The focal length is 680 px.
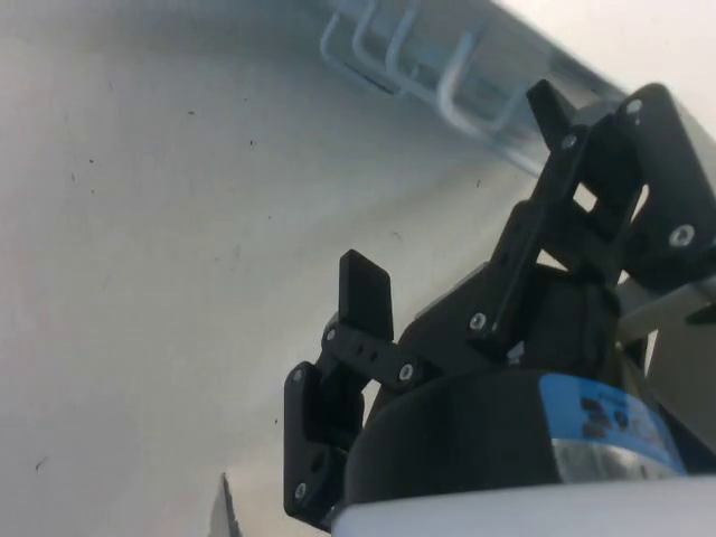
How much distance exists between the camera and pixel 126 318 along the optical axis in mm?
539

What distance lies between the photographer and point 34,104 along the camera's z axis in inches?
18.28

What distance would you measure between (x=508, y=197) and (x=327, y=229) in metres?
0.15

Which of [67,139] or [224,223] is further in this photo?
[224,223]

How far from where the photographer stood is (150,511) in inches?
24.30

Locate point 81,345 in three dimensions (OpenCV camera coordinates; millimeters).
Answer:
(-220, 51, 540)

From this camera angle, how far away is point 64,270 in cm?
51.3

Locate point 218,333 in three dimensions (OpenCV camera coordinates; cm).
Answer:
(-11.7, 4.4, 56.2)

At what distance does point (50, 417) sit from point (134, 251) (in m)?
0.16

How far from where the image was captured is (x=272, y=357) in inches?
22.89

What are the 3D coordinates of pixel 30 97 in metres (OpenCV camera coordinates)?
(-0.222, -0.123, 0.462)

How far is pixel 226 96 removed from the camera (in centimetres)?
48.9

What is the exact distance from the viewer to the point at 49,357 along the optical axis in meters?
0.54

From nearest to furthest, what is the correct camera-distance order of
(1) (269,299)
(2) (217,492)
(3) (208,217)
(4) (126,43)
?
1. (4) (126,43)
2. (3) (208,217)
3. (1) (269,299)
4. (2) (217,492)

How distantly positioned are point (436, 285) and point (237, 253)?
0.17 m

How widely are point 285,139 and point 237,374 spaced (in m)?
0.20

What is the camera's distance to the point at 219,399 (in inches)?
23.10

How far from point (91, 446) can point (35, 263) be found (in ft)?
0.56

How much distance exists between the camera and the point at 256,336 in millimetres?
570

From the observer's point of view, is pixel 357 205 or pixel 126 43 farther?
pixel 357 205

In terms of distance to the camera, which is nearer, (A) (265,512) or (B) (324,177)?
(B) (324,177)

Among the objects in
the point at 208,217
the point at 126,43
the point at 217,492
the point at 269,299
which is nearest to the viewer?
the point at 126,43

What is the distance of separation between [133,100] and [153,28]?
50mm
